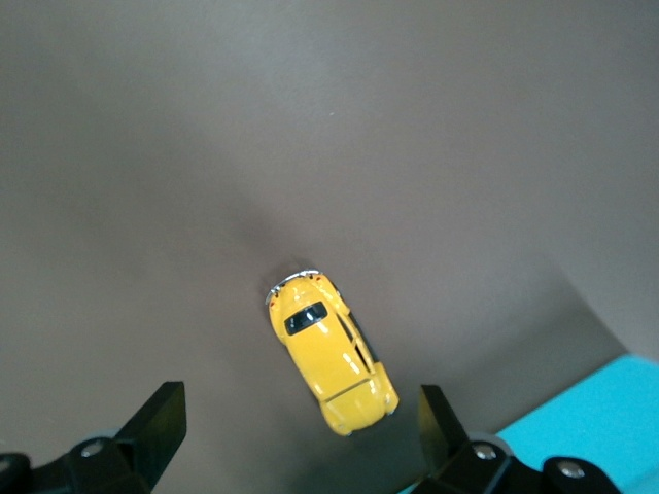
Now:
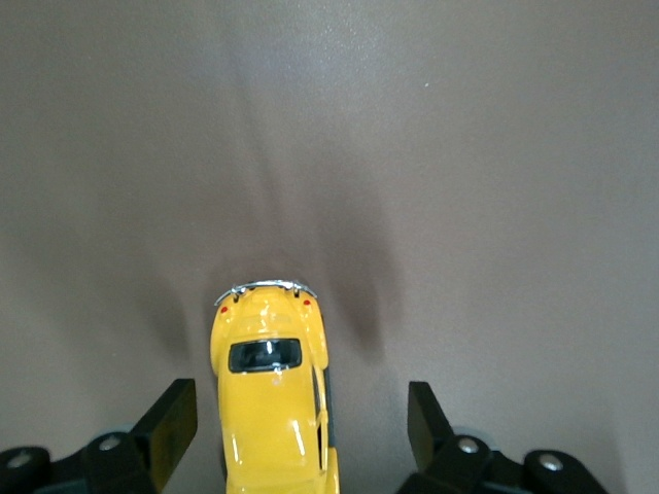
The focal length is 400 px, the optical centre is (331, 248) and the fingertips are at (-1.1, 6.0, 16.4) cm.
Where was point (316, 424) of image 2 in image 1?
[353, 345]
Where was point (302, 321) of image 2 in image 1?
[319, 290]
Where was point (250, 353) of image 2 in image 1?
[297, 321]
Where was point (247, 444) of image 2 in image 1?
[317, 371]
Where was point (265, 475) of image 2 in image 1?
[336, 385]
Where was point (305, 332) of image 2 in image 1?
[324, 296]
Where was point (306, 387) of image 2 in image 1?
[337, 327]
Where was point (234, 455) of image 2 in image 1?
[312, 382]
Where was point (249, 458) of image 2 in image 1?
[322, 379]
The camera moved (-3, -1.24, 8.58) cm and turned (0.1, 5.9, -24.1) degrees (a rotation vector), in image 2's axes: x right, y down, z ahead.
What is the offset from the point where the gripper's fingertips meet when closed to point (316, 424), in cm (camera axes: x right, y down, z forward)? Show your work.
Same point in image 1: (353, 345)
Lens distortion: small
With the camera's turn undone = (353, 345) rotated by (-0.1, -5.9, 24.1) degrees = (271, 338)
Disparity in y = 338 - 424 = -86 px
Pixels from centre = 338 - 248 = 90 px
Depth = (focal length × move down - pixels from centre × move ahead) / disparity = (400 × (-1.24) - 90 × 8.58) / (-86) = (-496 - 772.2) / (-86) = -1268.2 / (-86) = 14.7 cm
Right of the camera = (x - centre x) × depth / focal length = (316 - 331) × 14.7 / 400 = -0.6 cm
Down from the camera = (y - centre y) × depth / focal length = (424 - 248) × 14.7 / 400 = 6.5 cm
Offset = (right, down, depth) - fingertips = (-0.6, 6.5, 14.7) - (-1.1, 6.0, 16.4) = (0.5, 0.5, -1.7) cm
Is that point where the fingertips would close? yes
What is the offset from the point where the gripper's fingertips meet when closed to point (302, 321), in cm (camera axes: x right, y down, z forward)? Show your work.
Same point in image 1: (319, 290)
Lens distortion: small
With the camera's turn undone = (319, 290) rotated by (-0.1, -5.9, 24.1) degrees = (262, 274)
Disparity in y = 274 - 321 = -47 px
Pixels from centre = 274 - 248 = 26 px
Depth = (focal length × move down - pixels from centre × move ahead) / disparity = (400 × (-1.24) - 26 × 8.58) / (-47) = (-496 - 223.08) / (-47) = -719.08 / (-47) = 15.3 cm
Right of the camera = (x - centre x) × depth / focal length = (302 - 331) × 15.3 / 400 = -1.1 cm
Down from the camera = (y - centre y) × depth / focal length = (321 - 248) × 15.3 / 400 = 2.8 cm
Offset = (right, down, depth) - fingertips = (-1.1, 2.8, 15.3) - (-1.1, 6.0, 16.4) = (0.0, -3.2, -1.1) cm
Is that point where the fingertips would close? no
